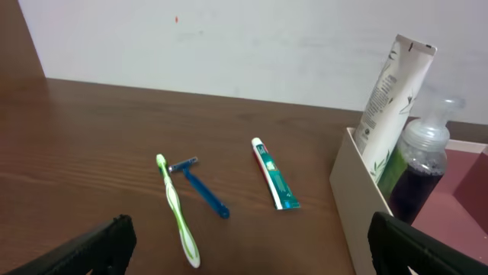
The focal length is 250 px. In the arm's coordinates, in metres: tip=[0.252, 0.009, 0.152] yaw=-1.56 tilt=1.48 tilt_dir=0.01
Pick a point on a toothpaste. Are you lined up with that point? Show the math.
Toothpaste: at (274, 176)
Where the gripper would land if lowered straight down: below the picture
Error right in the picture ~ 0.055 m
Error up in the picture ~ 0.208 m
Picture right, in the arm's axes = (cos(yaw), sin(yaw)) = (cos(-1.56), sin(-1.56)) = (0.011, -1.000)
Picture up, in the arm's axes = (-sin(yaw), cos(yaw)) = (1.000, 0.011)
Move = error right * picture right + error up * picture up = 0.055 * (0.011, -1.000) + 0.208 * (1.000, 0.011) = (0.209, -0.053) m
Goal = tip + move = (0.252, 0.009) + (0.209, -0.053) = (0.461, -0.044) m
Length of the move = sqrt(0.209**2 + (-0.053)**2) = 0.216 m
Lined up (within 0.02 m)? 0.216 >= 0.02, so no
